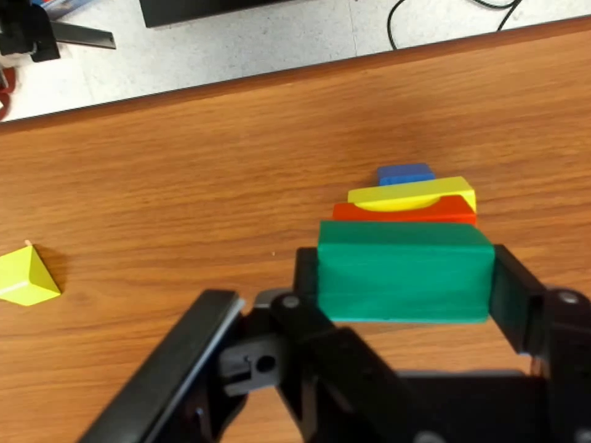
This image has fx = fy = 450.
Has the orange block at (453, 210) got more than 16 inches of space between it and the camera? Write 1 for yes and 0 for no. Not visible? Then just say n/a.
0

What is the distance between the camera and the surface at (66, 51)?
Approximately 41.6 inches

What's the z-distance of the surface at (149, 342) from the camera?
Approximately 13.1 inches

